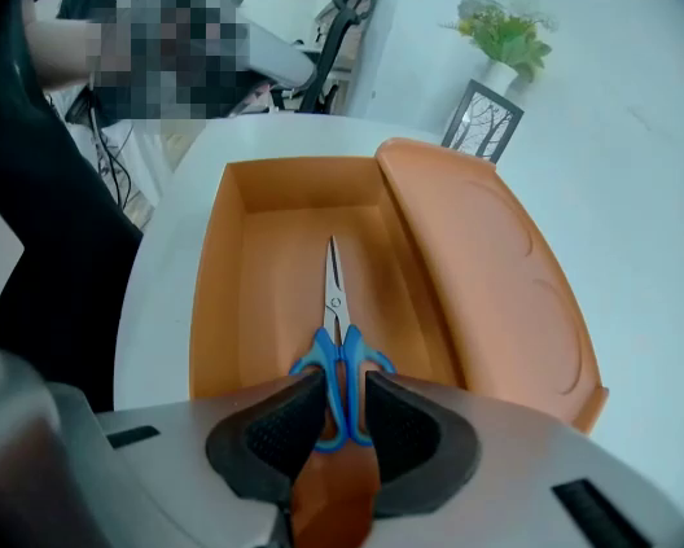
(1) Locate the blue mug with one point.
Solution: This image doesn't seem to have a blue mug in it.
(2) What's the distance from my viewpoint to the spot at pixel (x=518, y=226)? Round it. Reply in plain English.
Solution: The camera sees the spot at pixel (x=518, y=226) at a depth of 17 centimetres.
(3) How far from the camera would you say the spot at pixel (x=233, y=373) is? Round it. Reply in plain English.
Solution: The depth of the spot at pixel (x=233, y=373) is 14 centimetres.
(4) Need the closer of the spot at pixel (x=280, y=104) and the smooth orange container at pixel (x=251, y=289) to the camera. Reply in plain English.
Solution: Of the two, the spot at pixel (x=280, y=104) and the smooth orange container at pixel (x=251, y=289), the one nearest the camera is the smooth orange container at pixel (x=251, y=289).
